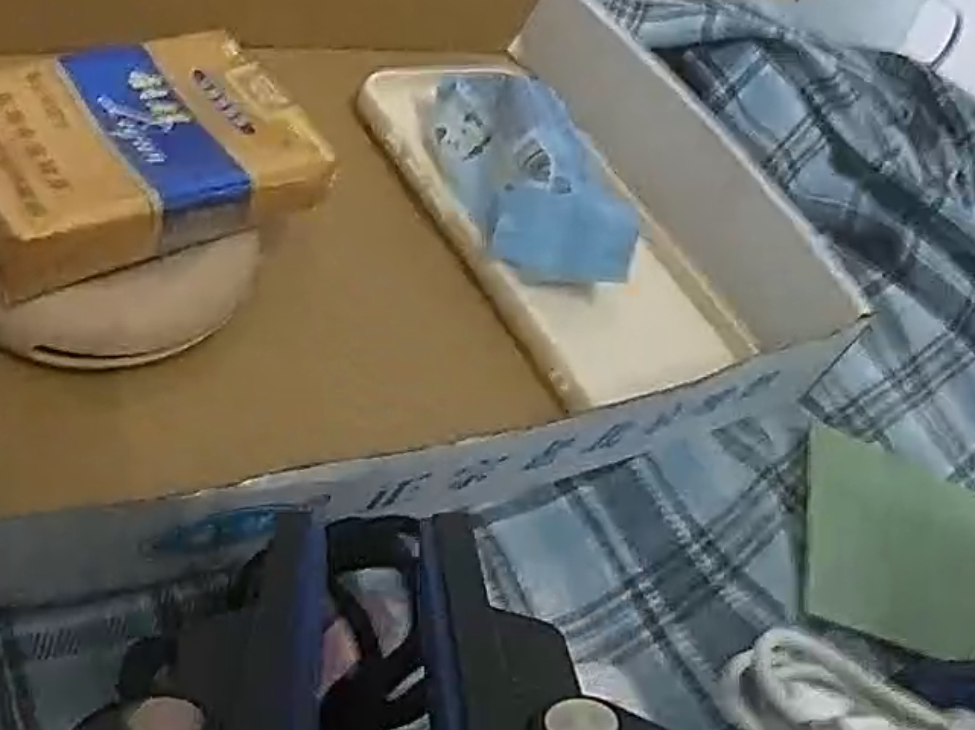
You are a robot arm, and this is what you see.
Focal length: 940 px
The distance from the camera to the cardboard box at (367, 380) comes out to 8.8 in.
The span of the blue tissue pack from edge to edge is 1.5 in.
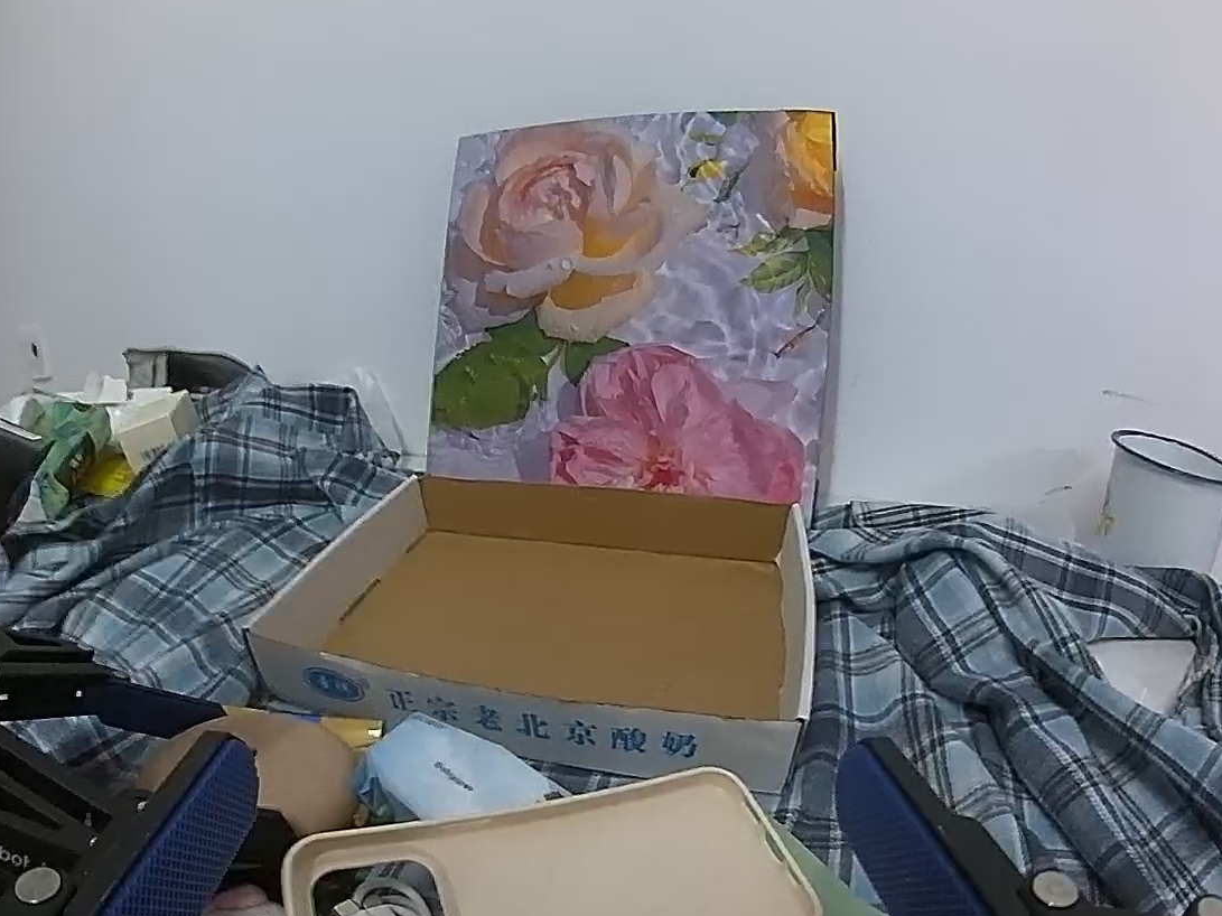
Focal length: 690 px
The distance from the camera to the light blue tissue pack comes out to 8.4 in.
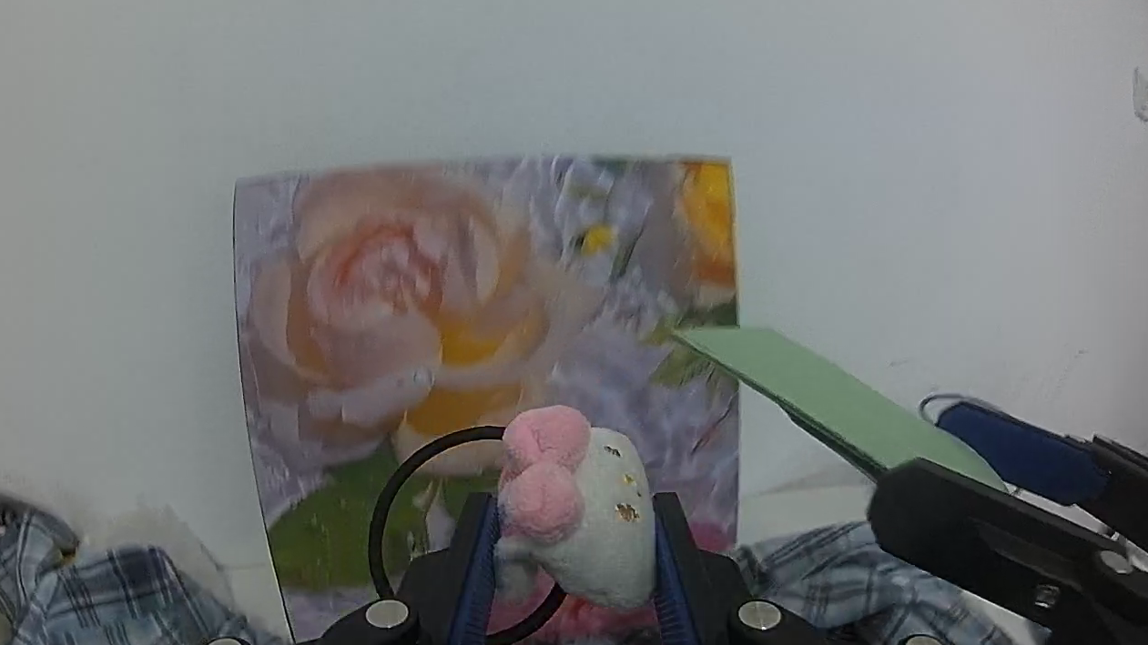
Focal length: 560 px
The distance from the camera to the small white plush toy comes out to 4.0 in.
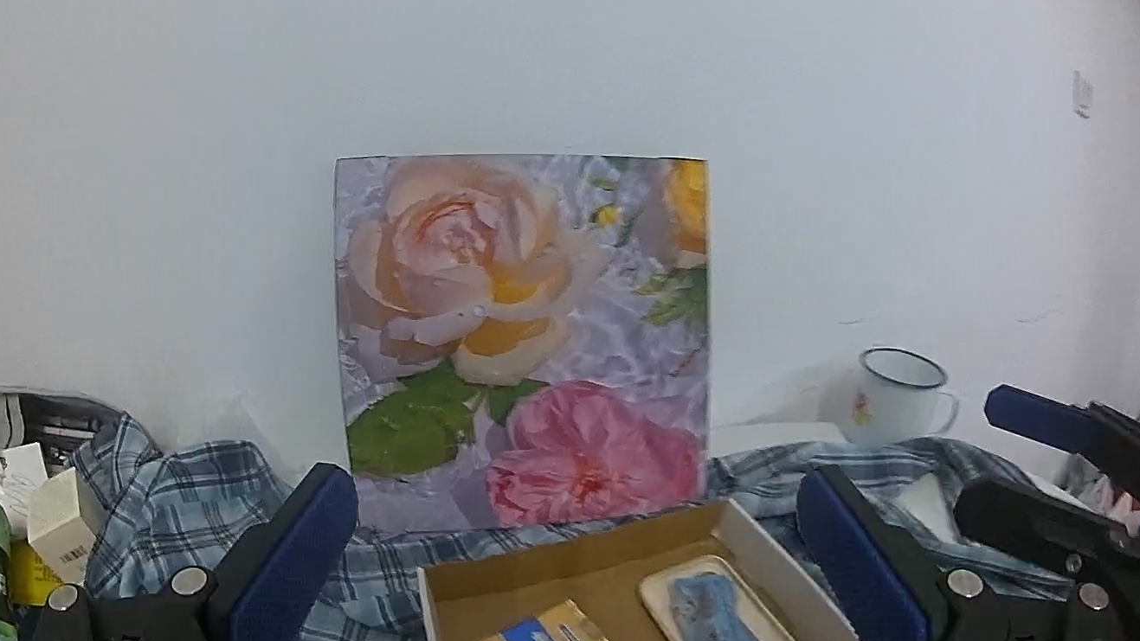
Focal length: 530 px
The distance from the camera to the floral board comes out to 15.8 in.
